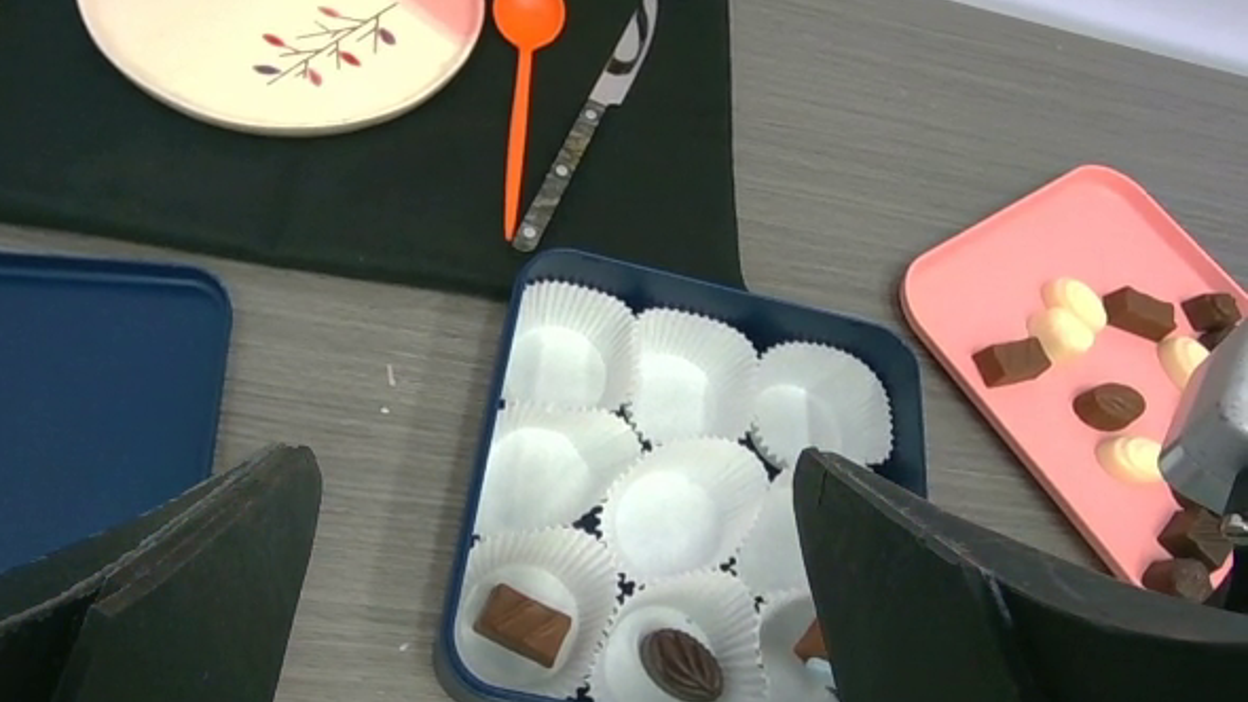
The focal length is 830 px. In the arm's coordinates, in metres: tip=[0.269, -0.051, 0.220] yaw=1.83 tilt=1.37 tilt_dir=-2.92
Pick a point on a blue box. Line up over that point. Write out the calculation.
Blue box: pixel (771, 322)
Spot straight below the gripper: (454, 653)
Error right in the picture: about 0.133 m
Error up in the picture: about 0.146 m
Picture right, in the arm's axes = (cos(yaw), sin(yaw)) = (cos(1.83), sin(1.83)) = (-0.256, 0.967)
Picture up, in the arm's axes = (-sin(yaw), cos(yaw)) = (-0.967, -0.256)
Move = error right * picture right + error up * picture up = 0.133 * (-0.256, 0.967) + 0.146 * (-0.967, -0.256) = (-0.175, 0.091) m
Goal = tip + move = (0.269, -0.051) + (-0.175, 0.091) = (0.094, 0.040) m
Distance to move = sqrt((-0.175)^2 + 0.091^2) = 0.197 m
Lined up already (within 0.02 m)? 0.197 >= 0.02, so no
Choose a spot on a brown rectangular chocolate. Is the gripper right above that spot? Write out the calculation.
Brown rectangular chocolate: pixel (517, 622)
Spot straight below the gripper: (454, 653)
Error right in the picture: about 0.023 m
Error up in the picture: about 0.012 m
Picture right, in the arm's axes = (cos(yaw), sin(yaw)) = (cos(1.83), sin(1.83)) = (-0.256, 0.967)
Picture up, in the arm's axes = (-sin(yaw), cos(yaw)) = (-0.967, -0.256)
Move = error right * picture right + error up * picture up = 0.023 * (-0.256, 0.967) + 0.012 * (-0.967, -0.256) = (-0.017, 0.019) m
Goal = tip + move = (0.269, -0.051) + (-0.017, 0.019) = (0.252, -0.032) m
Distance to move = sqrt((-0.017)^2 + 0.019^2) = 0.025 m
Lined up (within 0.02 m)? 0.025 >= 0.02, so no
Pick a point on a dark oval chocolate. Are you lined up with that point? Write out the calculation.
Dark oval chocolate: pixel (686, 671)
Spot straight below the gripper: (454, 653)
Error right in the picture: about 0.091 m
Error up in the picture: about -0.005 m
Picture right, in the arm's axes = (cos(yaw), sin(yaw)) = (cos(1.83), sin(1.83)) = (-0.256, 0.967)
Picture up, in the arm's axes = (-sin(yaw), cos(yaw)) = (-0.967, -0.256)
Move = error right * picture right + error up * picture up = 0.091 * (-0.256, 0.967) + (-0.005) * (-0.967, -0.256) = (-0.018, 0.089) m
Goal = tip + move = (0.269, -0.051) + (-0.018, 0.089) = (0.251, 0.038) m
Distance to move = sqrt((-0.018)^2 + 0.089^2) = 0.091 m
Lined up (within 0.02 m)? 0.091 >= 0.02, so no
